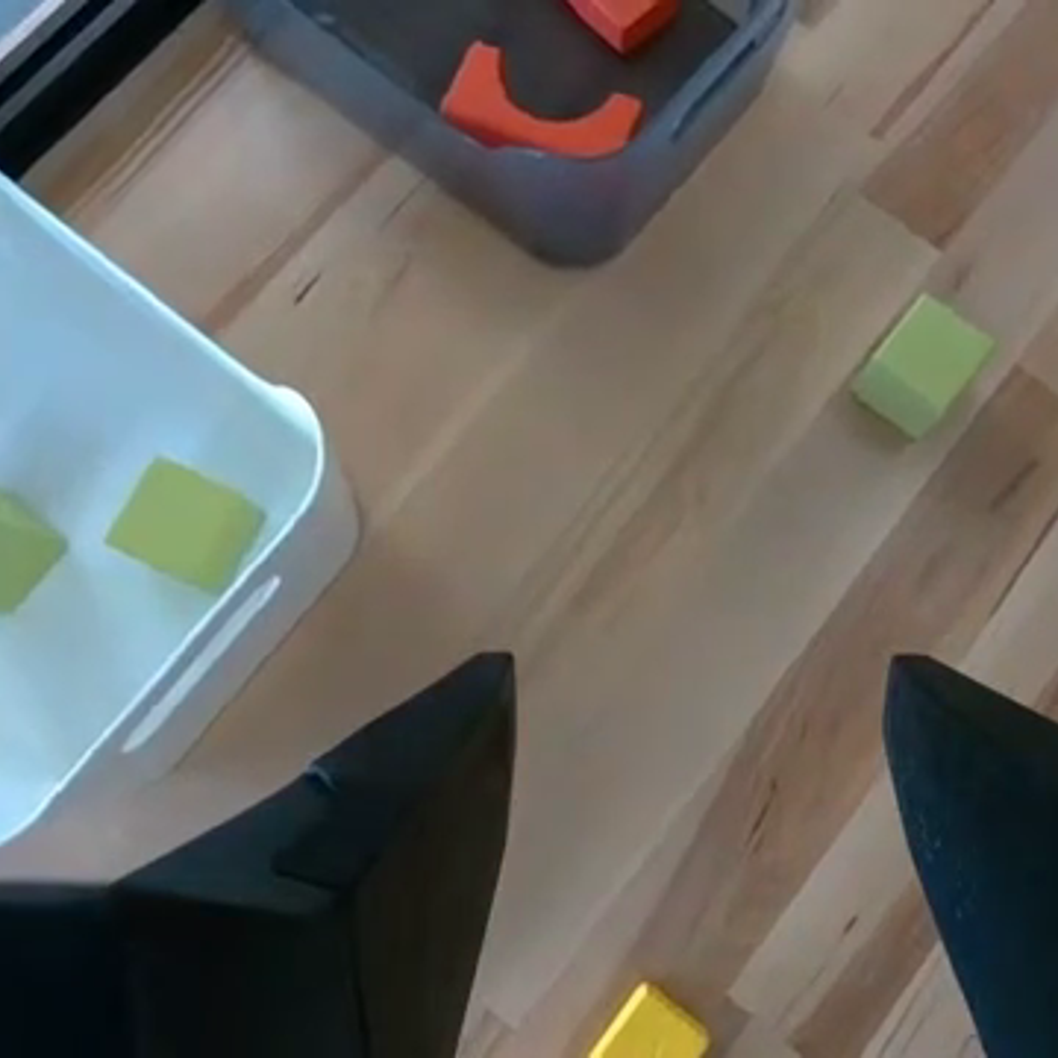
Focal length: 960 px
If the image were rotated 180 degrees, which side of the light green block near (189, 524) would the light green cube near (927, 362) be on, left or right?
left
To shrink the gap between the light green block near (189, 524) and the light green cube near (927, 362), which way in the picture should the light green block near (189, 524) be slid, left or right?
right
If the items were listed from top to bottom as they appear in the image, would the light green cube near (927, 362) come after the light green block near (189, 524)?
no
